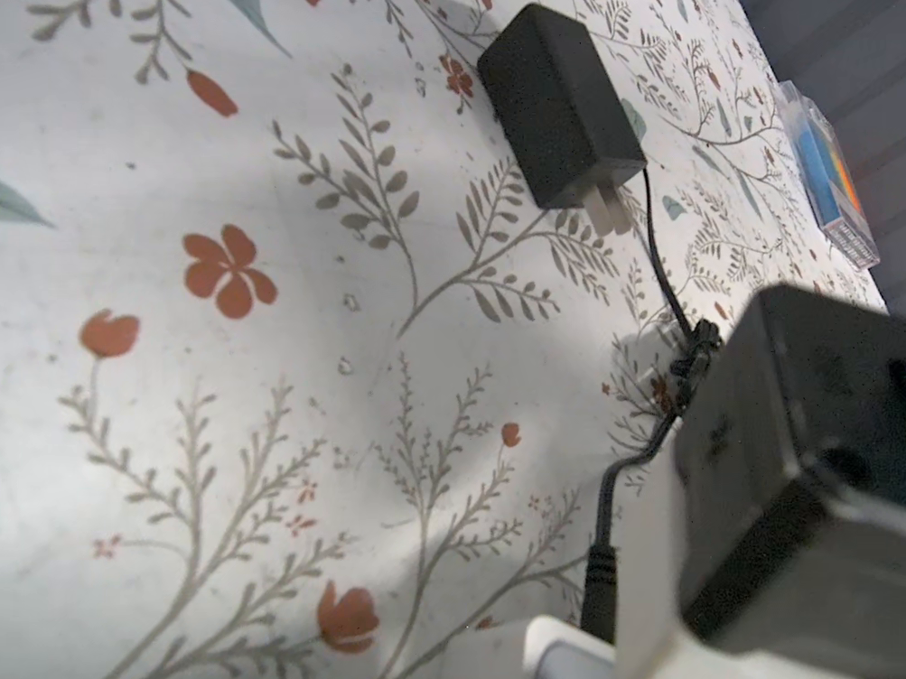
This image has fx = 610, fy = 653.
To grasp the black adapter, what opening width is needed? Roughly is fine.

38 millimeters

Depth reading at the black adapter? Roughly is fine.

180 millimeters

